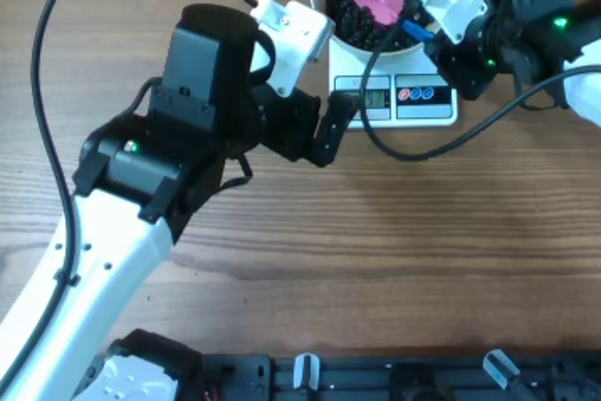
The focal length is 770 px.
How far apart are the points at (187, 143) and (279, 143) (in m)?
0.15
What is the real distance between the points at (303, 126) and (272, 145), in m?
0.04
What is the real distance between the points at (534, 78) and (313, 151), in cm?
20.8
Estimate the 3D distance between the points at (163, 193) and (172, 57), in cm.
10.0
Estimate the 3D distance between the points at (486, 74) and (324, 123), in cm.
18.6
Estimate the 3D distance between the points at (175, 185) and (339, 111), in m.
0.20
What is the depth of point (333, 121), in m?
0.67
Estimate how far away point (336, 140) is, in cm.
66.9
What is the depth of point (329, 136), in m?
0.67
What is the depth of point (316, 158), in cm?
68.4
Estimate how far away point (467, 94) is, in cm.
75.4
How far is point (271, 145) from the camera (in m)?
0.68
